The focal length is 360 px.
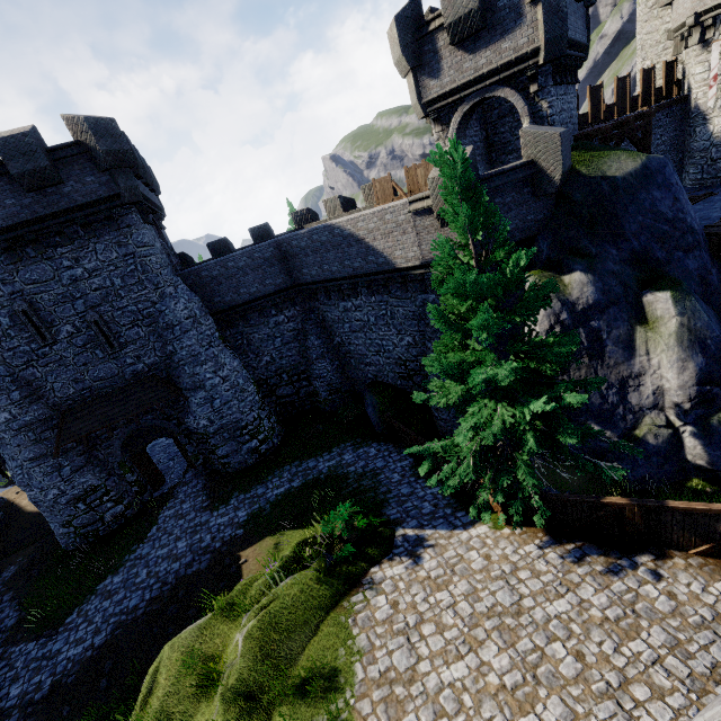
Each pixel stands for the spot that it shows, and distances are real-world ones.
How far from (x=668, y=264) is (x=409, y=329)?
10190 millimetres

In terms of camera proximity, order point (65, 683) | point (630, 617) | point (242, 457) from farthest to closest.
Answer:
1. point (242, 457)
2. point (65, 683)
3. point (630, 617)

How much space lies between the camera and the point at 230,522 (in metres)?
16.5

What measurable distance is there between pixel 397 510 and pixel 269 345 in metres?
13.2

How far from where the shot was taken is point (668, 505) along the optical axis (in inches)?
338

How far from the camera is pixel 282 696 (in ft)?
25.3

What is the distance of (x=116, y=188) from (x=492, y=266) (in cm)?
1608

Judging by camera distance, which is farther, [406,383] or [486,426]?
[406,383]

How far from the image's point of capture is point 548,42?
12.5m

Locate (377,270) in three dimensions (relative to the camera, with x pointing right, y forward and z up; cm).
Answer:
(80, 1644, 408)

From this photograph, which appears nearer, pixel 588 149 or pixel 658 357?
pixel 658 357

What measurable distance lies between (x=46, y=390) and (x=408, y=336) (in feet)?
56.9

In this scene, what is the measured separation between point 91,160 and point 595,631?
882 inches

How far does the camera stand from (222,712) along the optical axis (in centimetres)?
757

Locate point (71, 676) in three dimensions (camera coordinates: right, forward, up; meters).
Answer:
(-9.76, 12.18, -10.68)

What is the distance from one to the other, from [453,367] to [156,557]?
15632 millimetres

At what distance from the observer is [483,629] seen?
803 cm

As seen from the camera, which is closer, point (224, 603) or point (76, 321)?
point (224, 603)

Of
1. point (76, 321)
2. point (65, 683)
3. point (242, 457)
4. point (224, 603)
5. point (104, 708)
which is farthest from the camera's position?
point (242, 457)

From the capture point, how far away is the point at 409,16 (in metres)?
14.4

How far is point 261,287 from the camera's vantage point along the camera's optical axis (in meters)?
20.2

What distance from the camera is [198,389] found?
1873 cm

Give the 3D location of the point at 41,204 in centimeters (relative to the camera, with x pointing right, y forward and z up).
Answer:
(-1294, 1460, 632)
